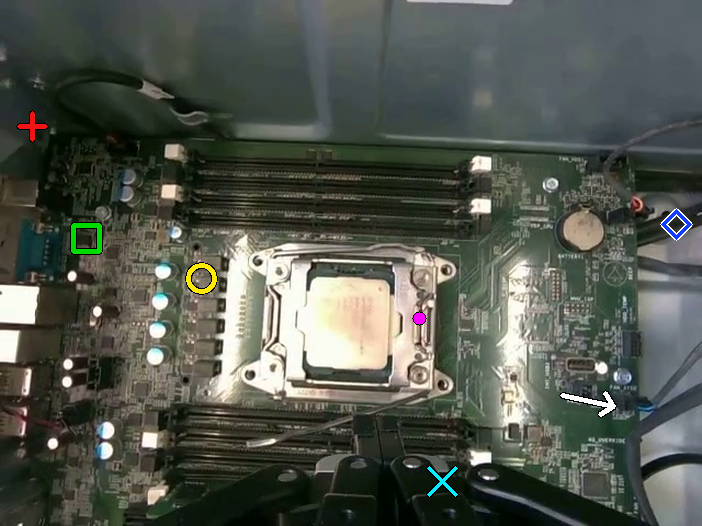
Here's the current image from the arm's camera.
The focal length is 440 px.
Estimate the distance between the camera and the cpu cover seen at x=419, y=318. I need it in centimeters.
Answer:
about 21 centimetres
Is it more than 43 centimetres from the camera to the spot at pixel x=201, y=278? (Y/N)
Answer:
N
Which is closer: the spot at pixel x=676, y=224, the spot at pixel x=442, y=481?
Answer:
the spot at pixel x=442, y=481
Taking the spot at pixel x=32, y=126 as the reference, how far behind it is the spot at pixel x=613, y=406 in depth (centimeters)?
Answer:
about 3 centimetres
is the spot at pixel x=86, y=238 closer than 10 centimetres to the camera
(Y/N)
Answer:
N
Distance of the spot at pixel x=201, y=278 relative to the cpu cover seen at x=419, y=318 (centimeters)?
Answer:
about 11 centimetres
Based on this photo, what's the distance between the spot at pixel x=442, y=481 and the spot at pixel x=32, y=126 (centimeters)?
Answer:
about 21 centimetres
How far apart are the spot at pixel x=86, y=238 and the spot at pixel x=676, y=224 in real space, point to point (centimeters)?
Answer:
about 31 centimetres
